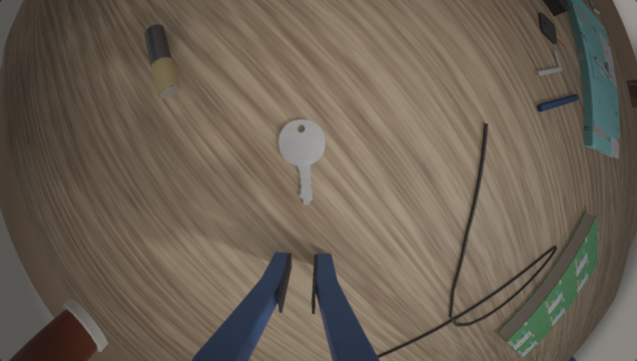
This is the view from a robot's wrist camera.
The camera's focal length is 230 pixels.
- Is it the case that the battery at (x=161, y=62) is closer to the camera than the book at (x=545, y=287)? True or false?
- true
- What depth would a depth sensor at the camera report for the hex key at (x=549, y=70)? No need to be exact.
- 4 inches
- Quick one: point (x=93, y=292) or point (x=520, y=41), which is farther out from the camera?
- point (x=93, y=292)
- Is distance camera to point (x=325, y=188) smaller than 10 inches? True or false?
- true
- At what distance from the camera does point (x=419, y=227) appear? No need to be exact.
- 5 inches
- How far from the camera would you say point (x=252, y=147) is? No need to be exact.
- 5 inches
- depth of point (x=299, y=113)
No need to be exact.
- 5 inches
